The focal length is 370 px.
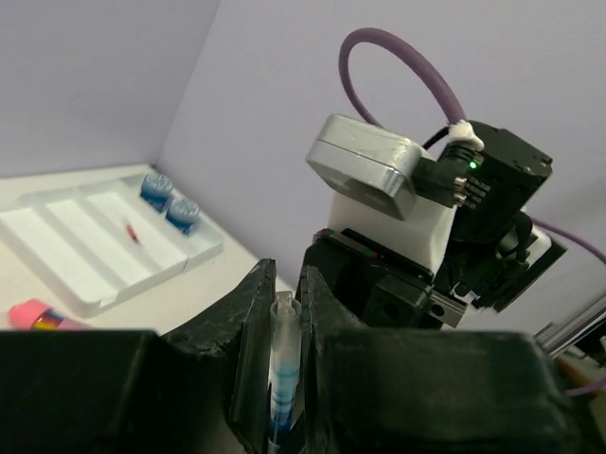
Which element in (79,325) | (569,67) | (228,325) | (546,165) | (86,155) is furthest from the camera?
(86,155)

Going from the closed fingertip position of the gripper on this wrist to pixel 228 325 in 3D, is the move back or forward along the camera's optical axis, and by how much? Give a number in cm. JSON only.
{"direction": "back", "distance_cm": 6.6}

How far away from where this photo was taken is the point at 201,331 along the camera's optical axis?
0.079 metres

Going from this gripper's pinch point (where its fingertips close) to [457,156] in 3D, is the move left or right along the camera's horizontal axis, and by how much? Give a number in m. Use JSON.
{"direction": "right", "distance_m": 0.064}

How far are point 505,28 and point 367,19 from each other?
249mm

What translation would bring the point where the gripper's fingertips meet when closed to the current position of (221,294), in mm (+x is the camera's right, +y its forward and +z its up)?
(-160, 604, -113)

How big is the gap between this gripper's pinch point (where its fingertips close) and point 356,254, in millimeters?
38

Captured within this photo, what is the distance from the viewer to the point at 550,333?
2.344ft

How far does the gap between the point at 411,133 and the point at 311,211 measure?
0.279m

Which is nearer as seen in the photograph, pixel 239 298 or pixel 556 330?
pixel 239 298

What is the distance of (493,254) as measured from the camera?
0.252 metres

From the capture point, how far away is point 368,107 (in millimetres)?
764

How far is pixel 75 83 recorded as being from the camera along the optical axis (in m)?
0.696

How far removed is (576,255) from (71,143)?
1.018 meters

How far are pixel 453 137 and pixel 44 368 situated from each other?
14.2 centimetres

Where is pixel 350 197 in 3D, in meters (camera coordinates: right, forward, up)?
(0.022, 0.173, 0.015)

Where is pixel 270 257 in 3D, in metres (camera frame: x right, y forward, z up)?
(-0.084, 0.952, -0.070)

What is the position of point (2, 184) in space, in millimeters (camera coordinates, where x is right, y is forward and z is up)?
(-556, 679, 84)

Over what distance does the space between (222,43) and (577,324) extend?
0.950m

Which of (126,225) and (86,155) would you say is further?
(86,155)

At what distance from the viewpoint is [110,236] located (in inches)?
27.97

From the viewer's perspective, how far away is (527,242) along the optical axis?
0.267 metres

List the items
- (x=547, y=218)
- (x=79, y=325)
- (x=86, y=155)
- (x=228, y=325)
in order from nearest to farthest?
(x=228, y=325) < (x=79, y=325) < (x=547, y=218) < (x=86, y=155)

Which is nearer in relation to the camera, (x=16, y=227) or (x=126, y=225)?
(x=16, y=227)

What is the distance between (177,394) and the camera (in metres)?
0.047

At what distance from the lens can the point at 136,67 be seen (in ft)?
2.561

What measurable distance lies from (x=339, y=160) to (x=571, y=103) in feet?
2.211
